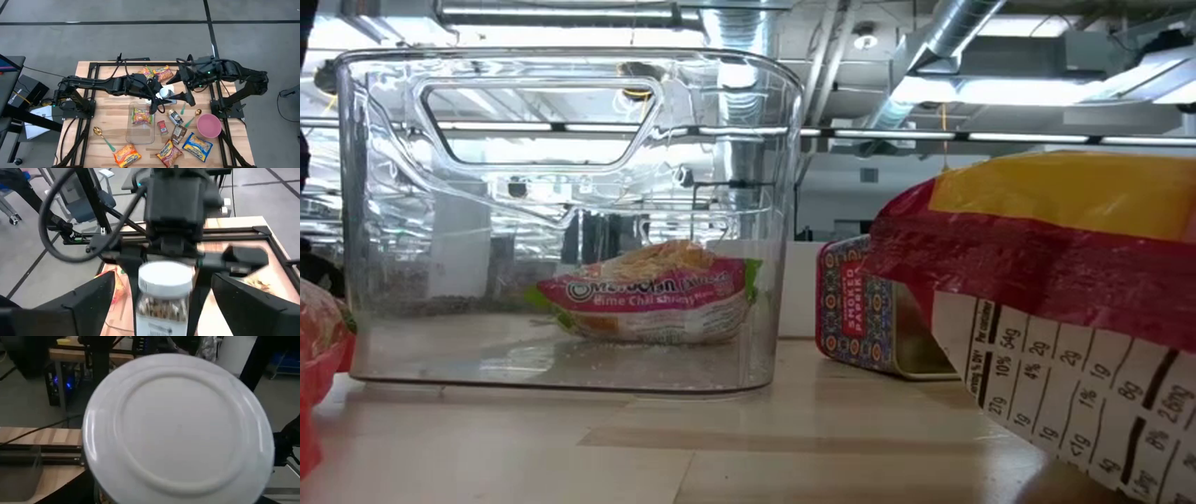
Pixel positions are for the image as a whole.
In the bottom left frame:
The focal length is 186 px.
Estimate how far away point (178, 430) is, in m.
0.04
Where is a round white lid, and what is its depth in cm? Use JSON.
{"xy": [178, 438], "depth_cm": 4.1}
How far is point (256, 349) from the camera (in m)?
0.41
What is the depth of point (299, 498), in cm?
162.3
